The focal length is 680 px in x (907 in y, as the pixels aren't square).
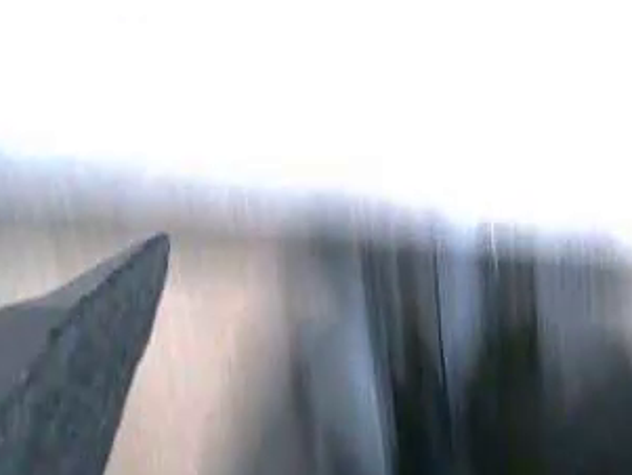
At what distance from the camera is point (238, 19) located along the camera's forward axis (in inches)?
17.50

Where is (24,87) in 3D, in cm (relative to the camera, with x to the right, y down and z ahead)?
(-18.6, -7.2, 45.9)

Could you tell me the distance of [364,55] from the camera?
0.47 metres

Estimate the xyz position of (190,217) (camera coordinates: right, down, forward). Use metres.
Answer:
(-0.096, -0.011, 0.539)

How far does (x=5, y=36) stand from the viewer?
0.43 m

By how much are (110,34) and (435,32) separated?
0.21 meters

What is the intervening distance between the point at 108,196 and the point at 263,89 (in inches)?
5.26

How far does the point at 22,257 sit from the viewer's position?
0.51 meters

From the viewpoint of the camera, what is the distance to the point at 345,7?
44.8 centimetres

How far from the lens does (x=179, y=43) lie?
1.482 ft

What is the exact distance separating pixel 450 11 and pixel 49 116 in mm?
275

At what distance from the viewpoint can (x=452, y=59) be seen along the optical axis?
0.48 meters

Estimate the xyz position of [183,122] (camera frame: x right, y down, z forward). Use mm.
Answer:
(-92, -60, 495)

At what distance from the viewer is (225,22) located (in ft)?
1.46

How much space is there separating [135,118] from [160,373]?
0.14m

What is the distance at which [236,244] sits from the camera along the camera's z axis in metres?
0.54
